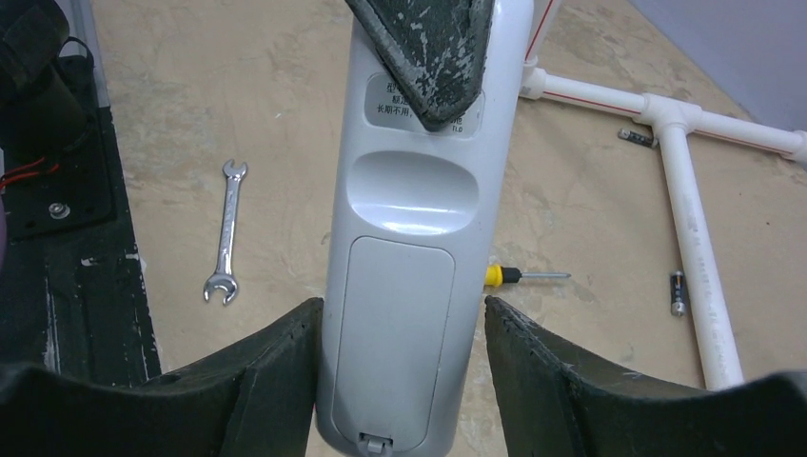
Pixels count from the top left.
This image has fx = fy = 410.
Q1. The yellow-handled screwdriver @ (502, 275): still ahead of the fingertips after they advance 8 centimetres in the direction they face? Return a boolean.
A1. True

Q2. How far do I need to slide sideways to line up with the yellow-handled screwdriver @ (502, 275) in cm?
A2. Right by 7.8 centimetres

